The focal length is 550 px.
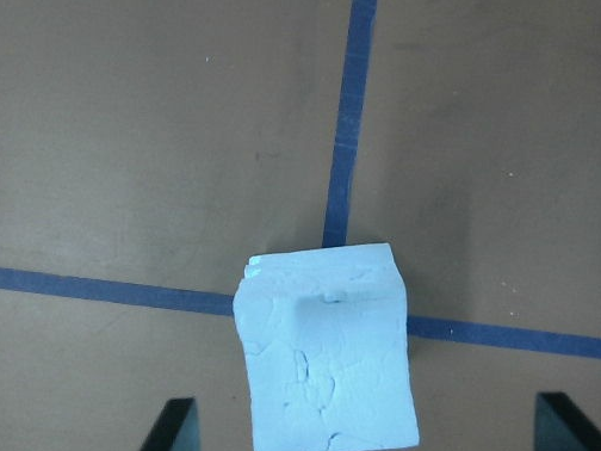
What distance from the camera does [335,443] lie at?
0.198 m

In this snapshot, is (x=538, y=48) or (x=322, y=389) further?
(x=538, y=48)

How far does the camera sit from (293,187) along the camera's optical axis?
0.776 feet

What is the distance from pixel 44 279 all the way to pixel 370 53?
17.2 cm

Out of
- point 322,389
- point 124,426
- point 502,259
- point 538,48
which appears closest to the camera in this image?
point 322,389

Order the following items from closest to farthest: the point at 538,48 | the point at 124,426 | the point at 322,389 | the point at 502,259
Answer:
the point at 322,389 → the point at 538,48 → the point at 502,259 → the point at 124,426

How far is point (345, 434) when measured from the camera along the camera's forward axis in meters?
0.197

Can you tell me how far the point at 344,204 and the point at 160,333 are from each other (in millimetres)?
101

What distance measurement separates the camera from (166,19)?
0.731 feet

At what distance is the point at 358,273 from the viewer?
20.1 centimetres

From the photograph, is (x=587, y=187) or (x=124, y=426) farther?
(x=124, y=426)

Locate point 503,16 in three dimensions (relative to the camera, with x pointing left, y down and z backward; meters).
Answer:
(-0.081, -0.084, -0.217)

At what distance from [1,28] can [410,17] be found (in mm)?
165

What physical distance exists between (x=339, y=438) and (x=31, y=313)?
15.0 cm

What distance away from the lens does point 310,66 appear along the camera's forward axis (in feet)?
0.737

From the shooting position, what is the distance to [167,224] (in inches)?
9.55

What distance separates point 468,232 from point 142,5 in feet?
0.539

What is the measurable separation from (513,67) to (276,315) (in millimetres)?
138

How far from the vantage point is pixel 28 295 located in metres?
0.253

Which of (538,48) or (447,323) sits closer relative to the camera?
(538,48)

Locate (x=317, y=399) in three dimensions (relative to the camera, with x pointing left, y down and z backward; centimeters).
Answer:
(-0.6, 6.0, -19.4)

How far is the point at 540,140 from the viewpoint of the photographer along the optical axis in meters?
0.228

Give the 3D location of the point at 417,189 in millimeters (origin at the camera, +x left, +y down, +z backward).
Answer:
(-50, -16, -235)
